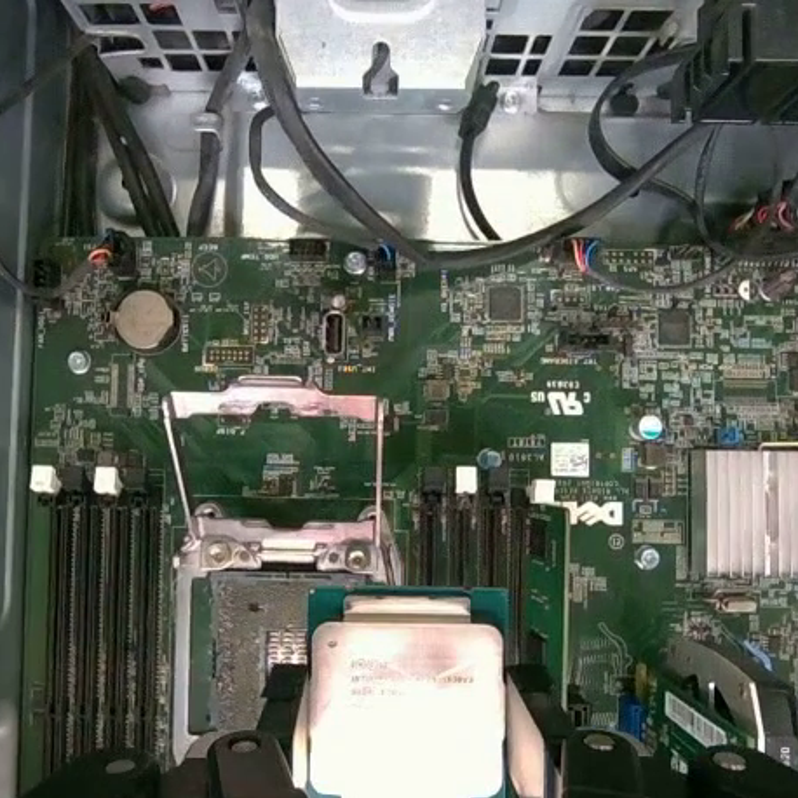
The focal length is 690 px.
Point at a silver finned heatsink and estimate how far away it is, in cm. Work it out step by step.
Location: (765, 513)
Opposite edges: (766, 452), (766, 575)
Size in pixels = 575 - 452 = 123 px
Real size ≈ 4.0 cm
Depth = focal length · real size / size in pixels = 690 · 4.0 / 123 = 22.4 cm
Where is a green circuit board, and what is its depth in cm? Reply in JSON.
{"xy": [521, 366], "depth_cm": 23.6}
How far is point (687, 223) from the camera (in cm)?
24.9
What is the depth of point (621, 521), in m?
0.233
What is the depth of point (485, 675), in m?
0.152
